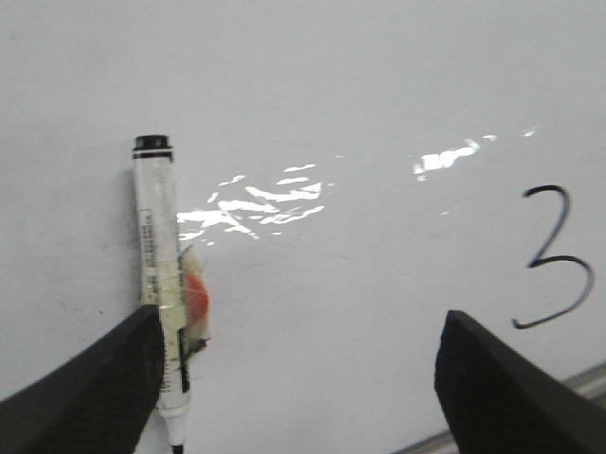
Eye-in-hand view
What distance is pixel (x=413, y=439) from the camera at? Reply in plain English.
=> Pixel (x=413, y=439) sits about 26.6 centimeters away.
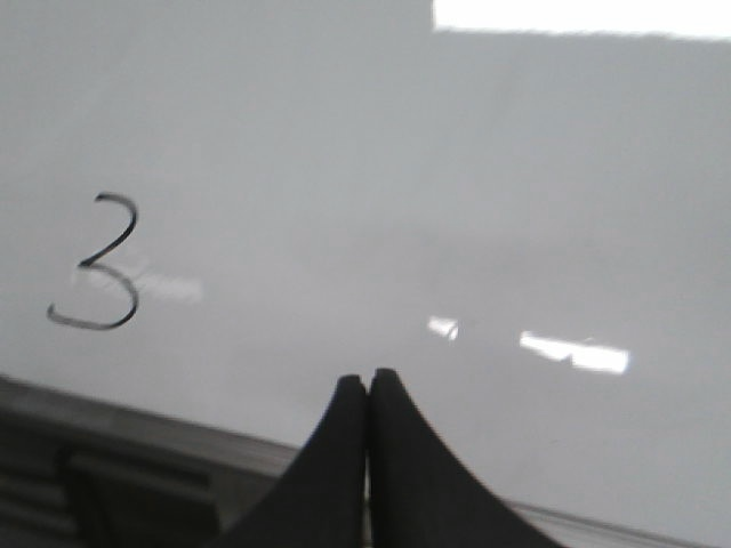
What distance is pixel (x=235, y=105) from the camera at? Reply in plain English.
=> Pixel (x=235, y=105) sits about 34.3 centimeters away.
